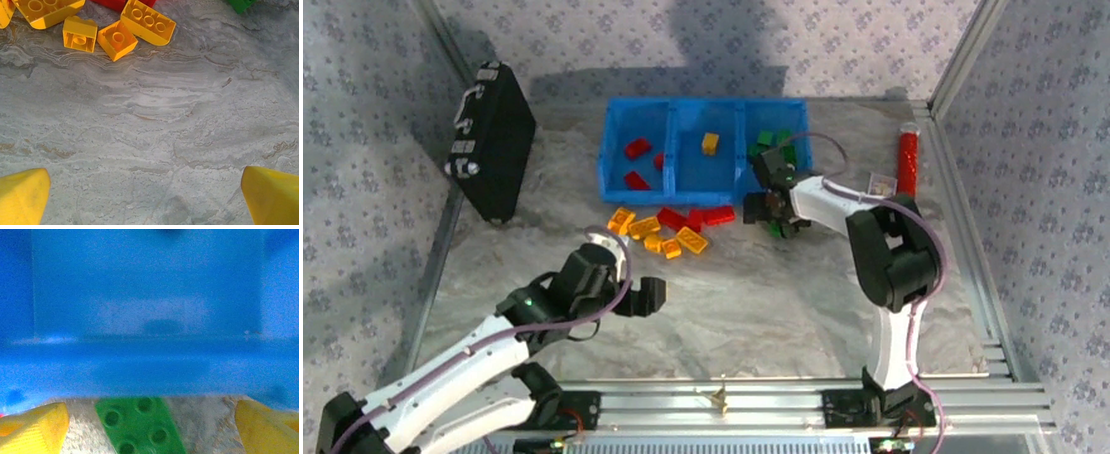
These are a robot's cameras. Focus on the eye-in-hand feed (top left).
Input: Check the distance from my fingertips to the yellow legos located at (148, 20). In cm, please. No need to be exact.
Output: about 20 cm
